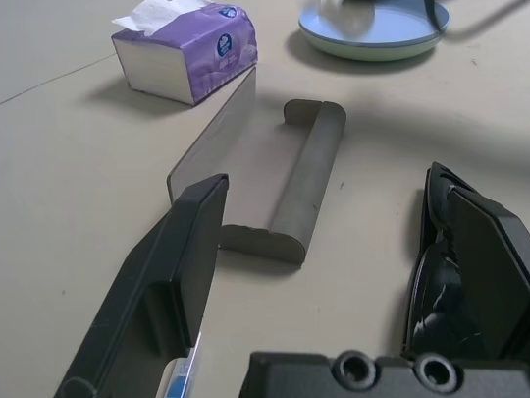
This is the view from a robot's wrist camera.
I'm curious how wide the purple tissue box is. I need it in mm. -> 86 mm.
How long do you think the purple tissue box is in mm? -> 148 mm.
